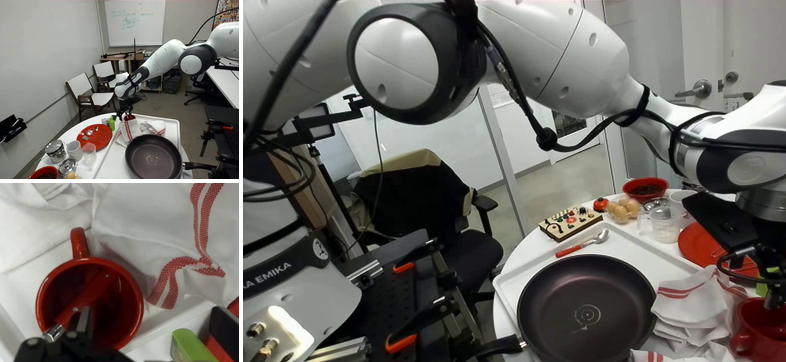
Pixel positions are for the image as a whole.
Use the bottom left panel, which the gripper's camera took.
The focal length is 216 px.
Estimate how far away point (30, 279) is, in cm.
25.3
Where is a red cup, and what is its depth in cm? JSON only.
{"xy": [118, 309], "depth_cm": 24.1}
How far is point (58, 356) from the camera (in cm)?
10.9
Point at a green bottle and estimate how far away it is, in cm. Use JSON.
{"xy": [194, 347], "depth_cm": 23.7}
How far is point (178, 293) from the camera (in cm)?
17.8
